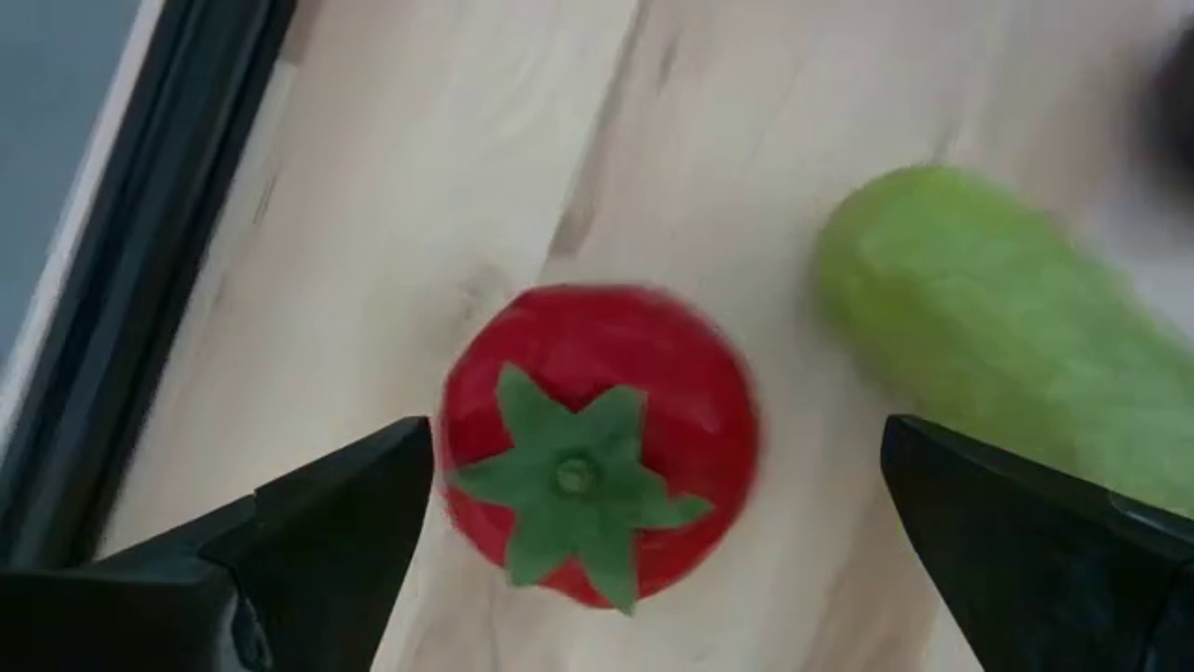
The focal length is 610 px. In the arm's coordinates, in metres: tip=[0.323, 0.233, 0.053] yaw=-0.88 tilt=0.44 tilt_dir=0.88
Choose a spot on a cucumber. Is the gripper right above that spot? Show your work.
Cucumber: at (1010, 327)
Spot straight below the gripper: (658, 447)
Gap right in the image ≈ 0.070 m
Gap up in the image ≈ 0.022 m
Image right, in the arm's axes = (cos(yaw), sin(yaw)) = (cos(-0.88), sin(-0.88)) = (0.637, -0.771)
Image up, in the arm's axes = (-sin(yaw), cos(yaw)) = (0.771, 0.637)
Move = gap right * image right + gap up * image up = 0.070 * (0.637, -0.771) + 0.022 * (0.771, 0.637) = (0.062, -0.040) m
Target = tip + move = (0.323, 0.233) + (0.062, -0.040) = (0.385, 0.193) m
Length of the move = sqrt(0.062^2 + (-0.040)^2) = 0.074 m
Lined up (within 0.02 m)? 0.074 >= 0.02, so no
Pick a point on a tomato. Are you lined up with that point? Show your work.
Tomato: at (597, 448)
Spot straight below the gripper: (658, 447)
Gap right in the image ≈ -0.011 m
Gap up in the image ≈ 0.000 m
Image right, in the arm's axes = (cos(yaw), sin(yaw)) = (cos(-0.88), sin(-0.88)) = (0.637, -0.771)
Image up, in the arm's axes = (-sin(yaw), cos(yaw)) = (0.771, 0.637)
Move = gap right * image right + gap up * image up = -0.011 * (0.637, -0.771) + 0.000 * (0.771, 0.637) = (-0.007, 0.008) m
Target = tip + move = (0.323, 0.233) + (-0.007, 0.008) = (0.316, 0.241) m
Length of the move = sqrt((-0.007)^2 + 0.008^2) = 0.011 m
Lined up (within 0.02 m)? 0.011 < 0.02, so yes
